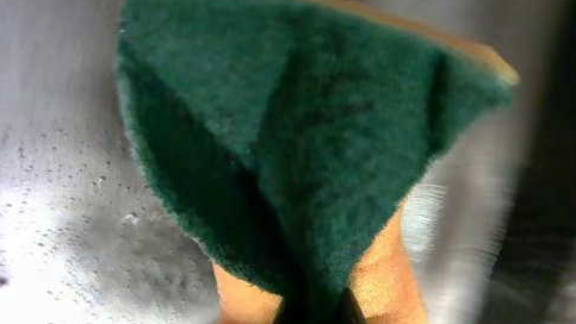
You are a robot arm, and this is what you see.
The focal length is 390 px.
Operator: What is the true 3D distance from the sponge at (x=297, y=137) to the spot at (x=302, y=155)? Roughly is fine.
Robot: 4 millimeters
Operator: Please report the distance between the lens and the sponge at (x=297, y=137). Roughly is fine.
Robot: 95 millimeters
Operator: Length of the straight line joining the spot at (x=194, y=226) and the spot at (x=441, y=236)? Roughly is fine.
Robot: 82 millimeters
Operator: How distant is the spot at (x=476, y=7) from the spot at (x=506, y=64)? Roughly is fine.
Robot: 20 millimeters
